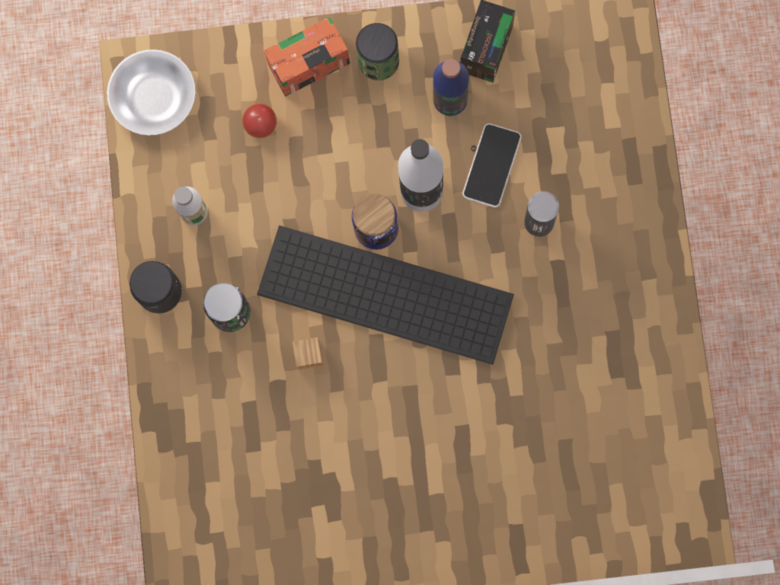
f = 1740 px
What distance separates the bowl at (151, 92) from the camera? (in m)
3.14 m.
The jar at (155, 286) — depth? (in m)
2.98 m.
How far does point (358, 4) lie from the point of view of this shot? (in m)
3.84 m.
